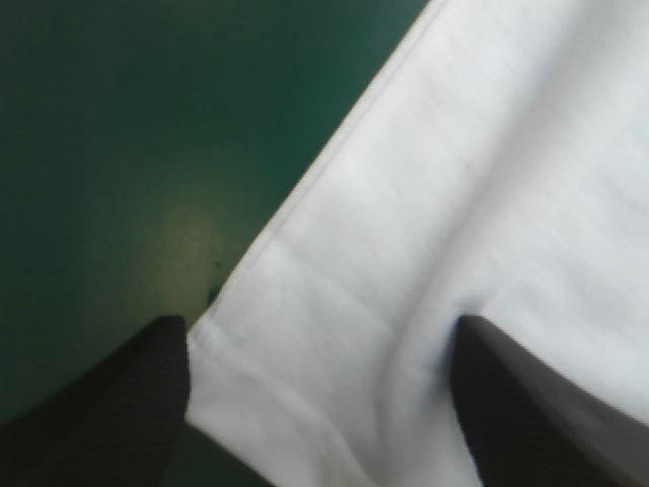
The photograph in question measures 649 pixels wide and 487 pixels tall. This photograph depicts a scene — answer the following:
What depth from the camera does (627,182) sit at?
0.11 m

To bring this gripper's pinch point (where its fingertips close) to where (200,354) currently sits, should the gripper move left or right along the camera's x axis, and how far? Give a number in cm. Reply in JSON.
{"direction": "left", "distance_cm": 3.2}

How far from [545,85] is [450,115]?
0.02 meters

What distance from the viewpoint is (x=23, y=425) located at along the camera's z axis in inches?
2.87

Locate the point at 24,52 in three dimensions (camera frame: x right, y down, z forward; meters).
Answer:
(-0.076, -0.043, 0.130)

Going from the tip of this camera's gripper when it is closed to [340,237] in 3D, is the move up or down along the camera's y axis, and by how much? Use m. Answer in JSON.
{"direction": "up", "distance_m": 0.027}

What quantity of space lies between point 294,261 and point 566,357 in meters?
0.07

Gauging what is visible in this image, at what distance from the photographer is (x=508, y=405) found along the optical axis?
0.298ft

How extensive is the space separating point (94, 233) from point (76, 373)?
0.125 feet

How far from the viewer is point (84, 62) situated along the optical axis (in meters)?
0.13

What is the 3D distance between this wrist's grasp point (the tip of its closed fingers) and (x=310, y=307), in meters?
0.01

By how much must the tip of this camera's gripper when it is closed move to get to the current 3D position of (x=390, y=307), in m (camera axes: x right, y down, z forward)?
(0.015, -0.010, 0.001)

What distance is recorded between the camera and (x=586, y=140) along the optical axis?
11.2 cm

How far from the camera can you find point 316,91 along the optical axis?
0.394ft

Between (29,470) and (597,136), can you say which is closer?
(29,470)

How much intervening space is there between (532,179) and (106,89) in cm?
10.5

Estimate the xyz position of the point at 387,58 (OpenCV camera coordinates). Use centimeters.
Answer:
(1.6, -3.7, 11.7)

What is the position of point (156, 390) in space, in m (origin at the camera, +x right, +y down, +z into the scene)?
(-0.032, 0.033, 0.098)

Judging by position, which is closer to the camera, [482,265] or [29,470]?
[29,470]

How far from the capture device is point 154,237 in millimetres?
127

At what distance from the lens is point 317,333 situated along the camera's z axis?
12.4 centimetres

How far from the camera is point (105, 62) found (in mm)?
127

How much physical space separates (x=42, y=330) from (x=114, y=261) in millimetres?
28

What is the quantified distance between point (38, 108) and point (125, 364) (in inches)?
3.03
